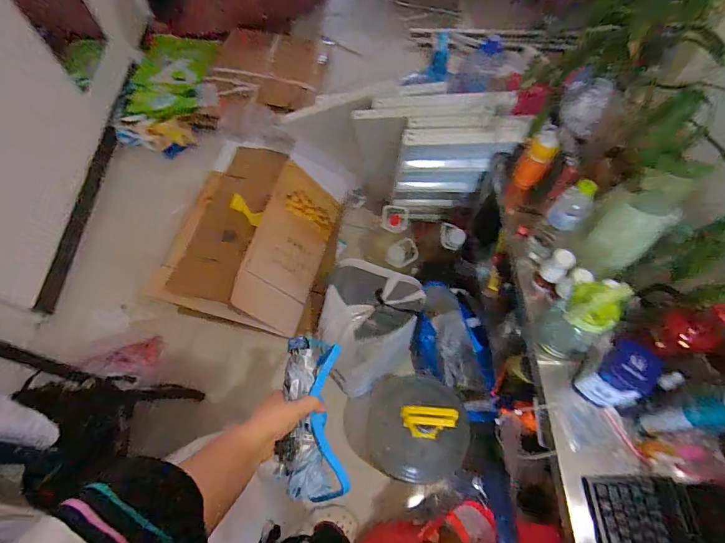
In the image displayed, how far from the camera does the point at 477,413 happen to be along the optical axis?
1.106 meters

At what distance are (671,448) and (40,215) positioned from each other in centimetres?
206.8

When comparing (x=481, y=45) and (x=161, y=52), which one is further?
(x=161, y=52)

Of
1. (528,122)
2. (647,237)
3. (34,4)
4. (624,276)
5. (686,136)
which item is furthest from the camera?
(34,4)

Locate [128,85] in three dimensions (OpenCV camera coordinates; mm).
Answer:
(-1239, -987, 2038)

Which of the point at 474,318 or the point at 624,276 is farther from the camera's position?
the point at 474,318

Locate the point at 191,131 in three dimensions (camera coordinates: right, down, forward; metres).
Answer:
(-0.852, -0.698, 1.917)

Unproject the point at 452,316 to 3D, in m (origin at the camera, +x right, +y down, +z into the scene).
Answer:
(0.285, 0.143, 1.219)

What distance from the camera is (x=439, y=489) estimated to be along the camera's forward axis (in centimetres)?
114.3

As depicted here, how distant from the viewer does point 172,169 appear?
6.227 feet

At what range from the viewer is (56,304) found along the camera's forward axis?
154.0 cm

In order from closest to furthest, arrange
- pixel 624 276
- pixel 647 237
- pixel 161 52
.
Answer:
pixel 647 237, pixel 624 276, pixel 161 52

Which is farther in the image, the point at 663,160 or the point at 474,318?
the point at 474,318

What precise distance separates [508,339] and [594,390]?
0.349 metres

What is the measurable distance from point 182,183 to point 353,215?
34.98 inches

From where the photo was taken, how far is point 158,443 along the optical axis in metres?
1.202

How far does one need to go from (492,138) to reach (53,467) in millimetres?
1478

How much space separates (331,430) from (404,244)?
0.687 metres

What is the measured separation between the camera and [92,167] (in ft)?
5.780

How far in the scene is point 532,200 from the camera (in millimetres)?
1058

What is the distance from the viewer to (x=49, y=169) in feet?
5.028

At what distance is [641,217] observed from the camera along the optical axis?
2.284 feet

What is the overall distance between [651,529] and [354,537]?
0.799 m
